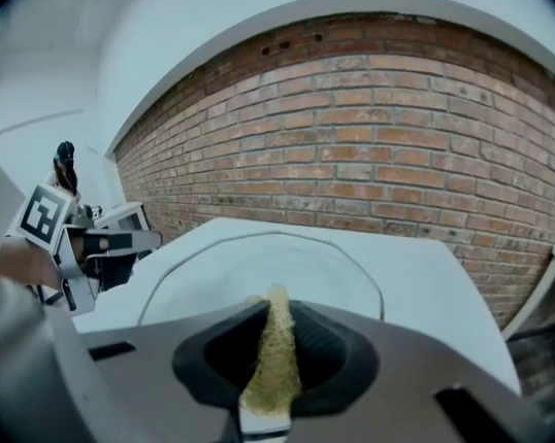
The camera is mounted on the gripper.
- measured depth of pixel (381,311) (mm): 193
- nearer of the yellowish sponge @ (274,353) and pixel (162,258): yellowish sponge @ (274,353)
- camera proximity pixel (348,205) vs pixel (178,206): pixel (348,205)
